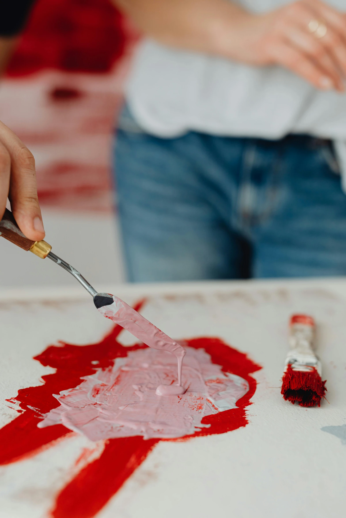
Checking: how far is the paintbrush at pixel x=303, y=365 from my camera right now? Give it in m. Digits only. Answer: 0.783
